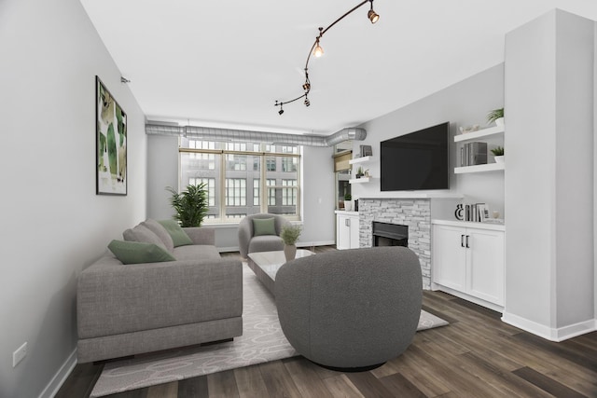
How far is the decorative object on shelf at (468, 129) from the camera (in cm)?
369.9
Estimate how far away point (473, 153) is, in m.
3.473
